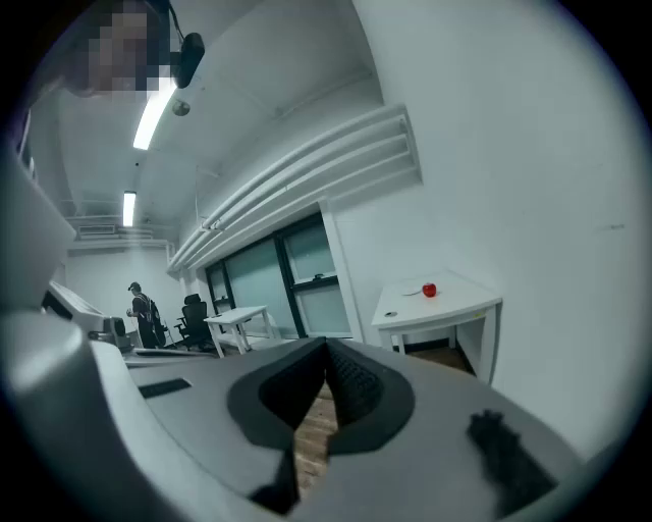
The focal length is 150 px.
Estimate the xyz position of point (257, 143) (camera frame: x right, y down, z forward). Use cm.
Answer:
(-105.2, -174.7, 184.3)

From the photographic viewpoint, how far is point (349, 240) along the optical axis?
1.510 m

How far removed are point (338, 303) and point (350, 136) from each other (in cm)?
181.2

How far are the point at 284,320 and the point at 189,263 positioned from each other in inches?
117.45

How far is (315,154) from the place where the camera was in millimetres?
1324

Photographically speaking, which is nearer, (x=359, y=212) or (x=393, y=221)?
(x=393, y=221)

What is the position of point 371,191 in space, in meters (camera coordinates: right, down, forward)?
(0.420, -0.672, 1.386)

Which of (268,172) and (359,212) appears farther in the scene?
(359,212)

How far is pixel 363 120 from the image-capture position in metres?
0.864

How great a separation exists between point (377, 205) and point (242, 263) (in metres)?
2.467

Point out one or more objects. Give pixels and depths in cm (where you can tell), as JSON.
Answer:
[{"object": "office chair", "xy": [194, 312], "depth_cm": 220.9}, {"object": "person", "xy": [138, 306]}]

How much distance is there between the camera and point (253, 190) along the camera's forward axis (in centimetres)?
137.0

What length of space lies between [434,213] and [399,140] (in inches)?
29.52

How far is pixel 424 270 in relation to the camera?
1.235 metres

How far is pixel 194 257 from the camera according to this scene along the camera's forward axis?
2877mm

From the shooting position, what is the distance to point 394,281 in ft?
4.431

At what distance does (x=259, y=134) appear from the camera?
1822 mm

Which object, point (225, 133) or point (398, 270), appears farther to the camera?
point (225, 133)
